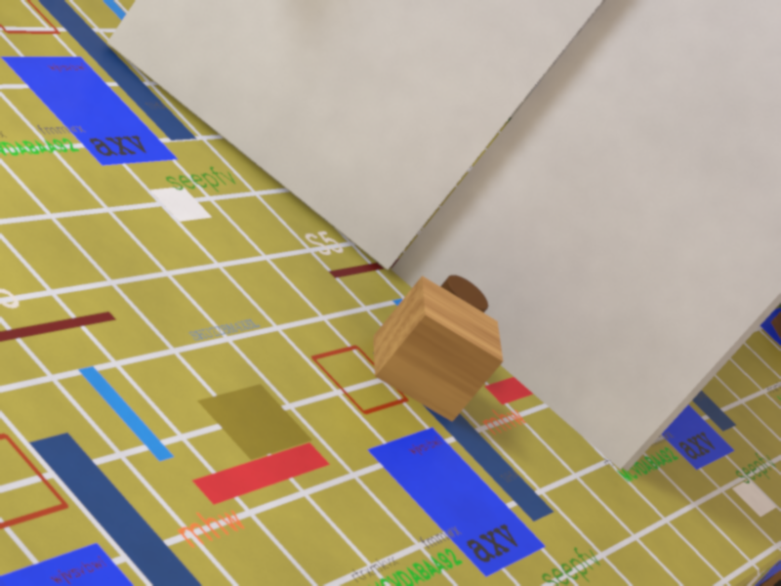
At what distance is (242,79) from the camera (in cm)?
106.5

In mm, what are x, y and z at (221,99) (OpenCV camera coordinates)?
(-87, -99, 1071)

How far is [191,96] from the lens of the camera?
3.525 ft

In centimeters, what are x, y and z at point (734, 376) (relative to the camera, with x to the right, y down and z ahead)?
(21.1, 5.1, 127.9)

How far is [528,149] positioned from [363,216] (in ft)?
0.303

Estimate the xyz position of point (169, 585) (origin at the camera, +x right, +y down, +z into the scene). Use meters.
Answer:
(-0.080, 0.106, 0.754)

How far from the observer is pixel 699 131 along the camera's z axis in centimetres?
101.5

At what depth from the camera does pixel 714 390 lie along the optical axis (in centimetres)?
124.0

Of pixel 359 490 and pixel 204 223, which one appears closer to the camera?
pixel 359 490

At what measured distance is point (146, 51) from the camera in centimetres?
107.3

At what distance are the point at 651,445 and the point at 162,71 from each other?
32.7cm

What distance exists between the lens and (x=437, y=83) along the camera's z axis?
1.039 metres

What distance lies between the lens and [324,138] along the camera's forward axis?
41.84 inches

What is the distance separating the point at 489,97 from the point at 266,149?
0.400ft

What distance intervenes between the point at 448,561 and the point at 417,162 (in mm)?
243

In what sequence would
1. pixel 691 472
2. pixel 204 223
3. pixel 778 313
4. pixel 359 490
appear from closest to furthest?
1. pixel 359 490
2. pixel 204 223
3. pixel 691 472
4. pixel 778 313

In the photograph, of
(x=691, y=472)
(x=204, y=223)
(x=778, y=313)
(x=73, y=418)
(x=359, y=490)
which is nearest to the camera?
(x=73, y=418)

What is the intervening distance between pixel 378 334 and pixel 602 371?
0.419 feet

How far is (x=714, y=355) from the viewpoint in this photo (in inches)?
40.95

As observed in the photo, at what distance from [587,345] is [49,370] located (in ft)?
1.115

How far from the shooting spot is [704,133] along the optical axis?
3.329 ft

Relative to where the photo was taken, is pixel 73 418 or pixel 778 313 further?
pixel 778 313

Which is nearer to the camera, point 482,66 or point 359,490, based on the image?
point 359,490
